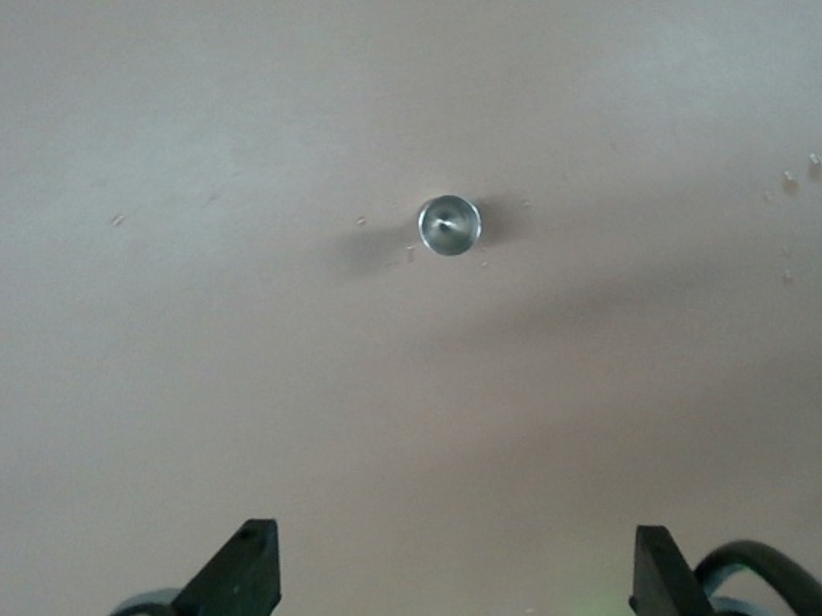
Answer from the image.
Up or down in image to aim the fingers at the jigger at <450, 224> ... Up
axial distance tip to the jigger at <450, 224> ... 0.379 meters
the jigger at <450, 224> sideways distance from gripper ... Left 0.030 meters
